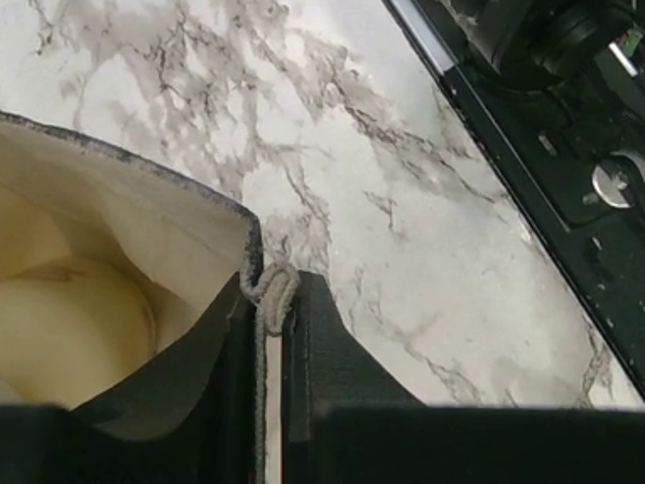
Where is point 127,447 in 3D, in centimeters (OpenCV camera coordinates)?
(-1.2, 1.3, 4.2)

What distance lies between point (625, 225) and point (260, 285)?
0.270 m

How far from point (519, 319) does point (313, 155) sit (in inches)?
5.60

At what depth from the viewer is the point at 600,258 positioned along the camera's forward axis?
0.342 m

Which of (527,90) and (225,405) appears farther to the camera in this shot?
(527,90)

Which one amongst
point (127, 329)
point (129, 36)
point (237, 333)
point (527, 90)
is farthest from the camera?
point (129, 36)

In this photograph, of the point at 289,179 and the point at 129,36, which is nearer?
the point at 289,179

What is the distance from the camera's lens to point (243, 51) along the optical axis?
39.3 centimetres

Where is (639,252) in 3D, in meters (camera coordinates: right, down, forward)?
(0.161, 0.005, 0.340)

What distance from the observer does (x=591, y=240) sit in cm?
34.4

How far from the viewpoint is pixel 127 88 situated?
0.402 m

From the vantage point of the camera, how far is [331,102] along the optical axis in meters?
0.379

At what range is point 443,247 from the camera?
35.7 centimetres

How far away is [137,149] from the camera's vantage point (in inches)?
15.55

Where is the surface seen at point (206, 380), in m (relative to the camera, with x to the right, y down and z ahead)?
(-0.015, 0.018, 0.087)

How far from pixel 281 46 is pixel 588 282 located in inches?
8.53

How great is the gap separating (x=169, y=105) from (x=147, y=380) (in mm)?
331

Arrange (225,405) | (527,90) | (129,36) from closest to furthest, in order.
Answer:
1. (225,405)
2. (527,90)
3. (129,36)

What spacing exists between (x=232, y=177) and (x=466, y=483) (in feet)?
1.174

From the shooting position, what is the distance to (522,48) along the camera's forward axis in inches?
9.84

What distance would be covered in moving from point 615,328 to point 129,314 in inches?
9.37

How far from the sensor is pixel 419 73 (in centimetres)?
37.3

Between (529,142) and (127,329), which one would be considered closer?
(127,329)
